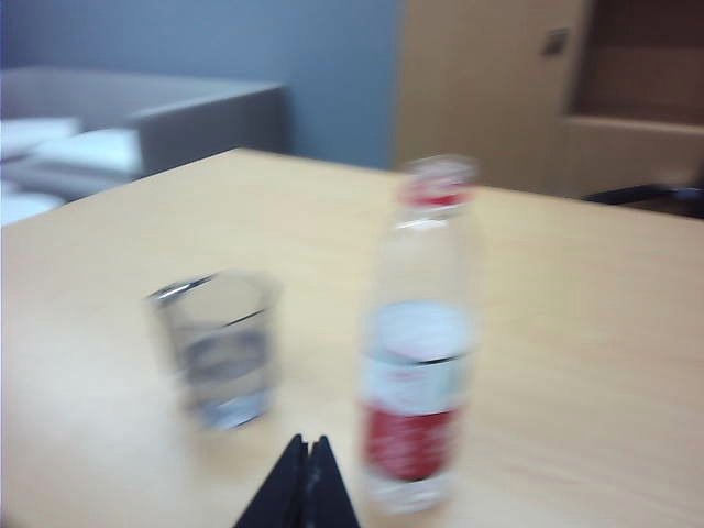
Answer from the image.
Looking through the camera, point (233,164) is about 109 cm away.
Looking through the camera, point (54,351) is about 50 cm away.
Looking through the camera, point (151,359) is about 49 cm away.
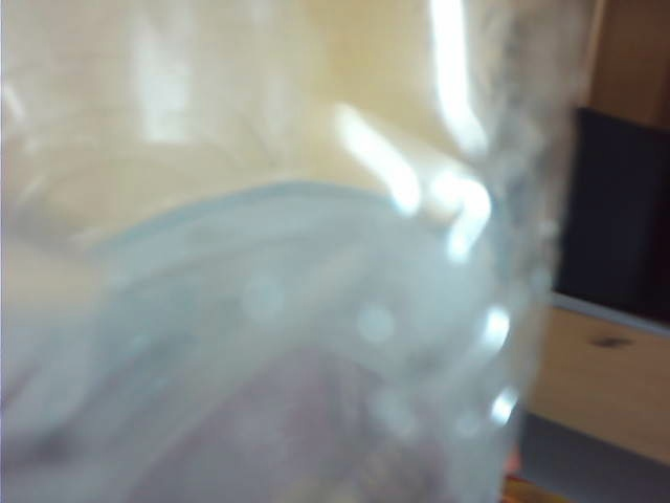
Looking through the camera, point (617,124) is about 105 cm away.
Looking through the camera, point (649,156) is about 101 cm away.
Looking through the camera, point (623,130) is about 104 cm away.
